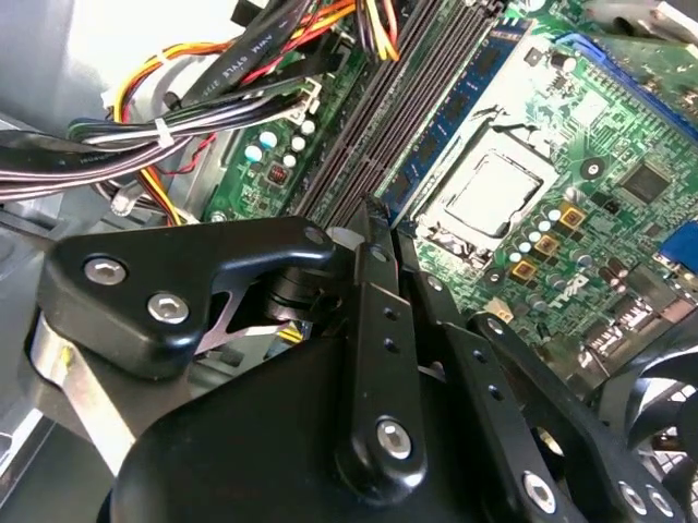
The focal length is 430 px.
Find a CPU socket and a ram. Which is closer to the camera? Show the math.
CPU socket: at (485, 196), depth ≈ 21.2 cm
Ram: at (458, 109), depth ≈ 15.4 cm
Comparison: 15.4 < 21.2
Closer: ram
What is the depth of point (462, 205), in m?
0.215
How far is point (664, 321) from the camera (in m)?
0.211
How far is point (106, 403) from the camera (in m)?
0.064
